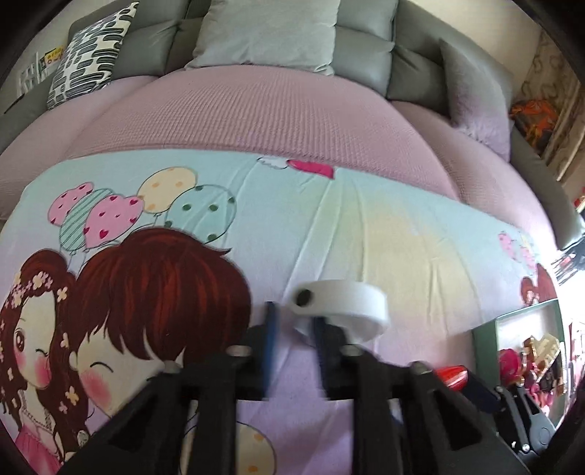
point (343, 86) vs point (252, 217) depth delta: 0.260 m.
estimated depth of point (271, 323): 0.098 m.
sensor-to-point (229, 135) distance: 0.248 m.
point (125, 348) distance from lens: 0.103 m.
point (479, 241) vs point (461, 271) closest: Point (461, 271).
